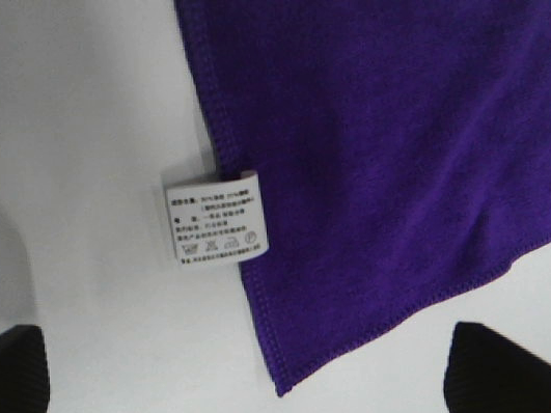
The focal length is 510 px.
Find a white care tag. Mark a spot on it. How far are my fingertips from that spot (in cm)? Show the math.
Where the fingertips would meet: pixel (247, 360), depth ≈ 12.1 cm
White care tag: pixel (216, 218), depth ≈ 14.8 cm
Forward = object depth − fingertip depth = 14.8 − 12.1 = 2.7 cm
Right of the fingertips ≈ -0.9 cm
Down from the fingertips ≈ -3.4 cm
Straight-line distance = √(forward² + right² + down²) = √(2.7² + (-0.9)² + (-3.4)²) = 4.4 cm
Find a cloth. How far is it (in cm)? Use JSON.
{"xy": [408, 130], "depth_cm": 17.5}
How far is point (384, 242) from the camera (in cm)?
18.2
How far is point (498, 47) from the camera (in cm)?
18.4
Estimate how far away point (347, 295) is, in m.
0.181
